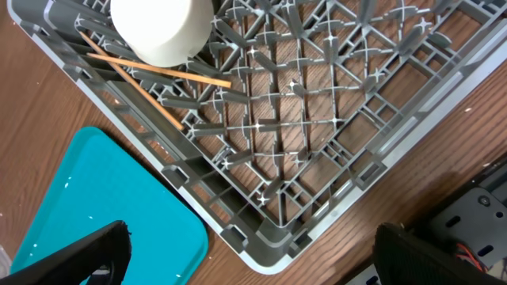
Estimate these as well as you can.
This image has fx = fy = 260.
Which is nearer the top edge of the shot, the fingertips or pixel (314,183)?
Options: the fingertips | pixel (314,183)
pixel (314,183)
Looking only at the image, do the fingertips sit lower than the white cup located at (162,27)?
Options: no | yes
yes
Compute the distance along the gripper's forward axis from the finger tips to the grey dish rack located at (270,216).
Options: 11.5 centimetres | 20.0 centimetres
20.0 centimetres
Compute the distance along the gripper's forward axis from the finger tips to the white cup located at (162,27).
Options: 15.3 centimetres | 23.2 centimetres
23.2 centimetres
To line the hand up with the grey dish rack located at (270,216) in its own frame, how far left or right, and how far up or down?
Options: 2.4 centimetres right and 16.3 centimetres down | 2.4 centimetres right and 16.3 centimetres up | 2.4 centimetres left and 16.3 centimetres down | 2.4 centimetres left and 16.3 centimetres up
2.4 centimetres right and 16.3 centimetres down
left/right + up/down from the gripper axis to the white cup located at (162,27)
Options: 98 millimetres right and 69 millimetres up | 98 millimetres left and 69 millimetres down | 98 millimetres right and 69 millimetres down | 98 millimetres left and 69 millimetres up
98 millimetres left and 69 millimetres up
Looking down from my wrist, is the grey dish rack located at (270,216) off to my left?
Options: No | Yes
No
